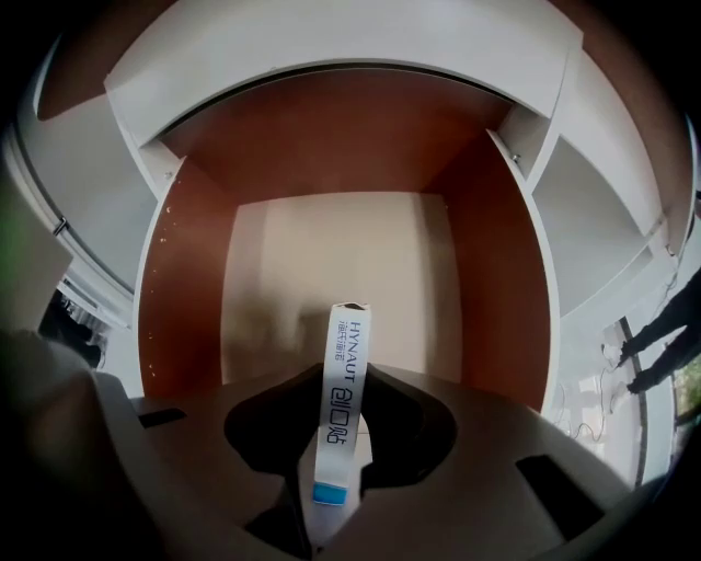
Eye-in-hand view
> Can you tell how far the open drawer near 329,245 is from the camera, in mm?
164
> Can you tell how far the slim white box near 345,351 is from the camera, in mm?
90
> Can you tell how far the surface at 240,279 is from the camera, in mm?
166
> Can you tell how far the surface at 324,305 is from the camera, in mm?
156
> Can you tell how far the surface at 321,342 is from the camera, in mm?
151
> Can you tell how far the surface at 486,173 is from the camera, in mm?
96
